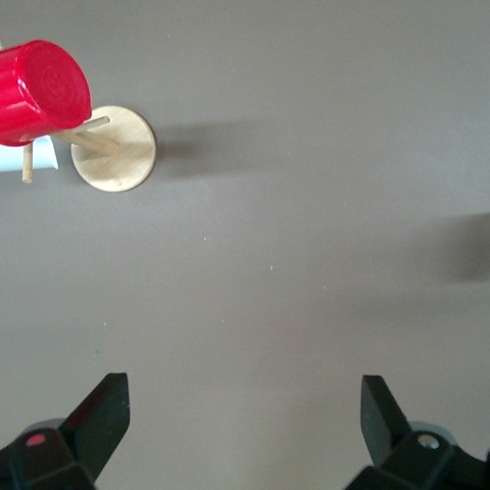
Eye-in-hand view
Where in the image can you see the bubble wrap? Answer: no bubble wrap in view
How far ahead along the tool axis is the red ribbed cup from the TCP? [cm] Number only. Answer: 13.6
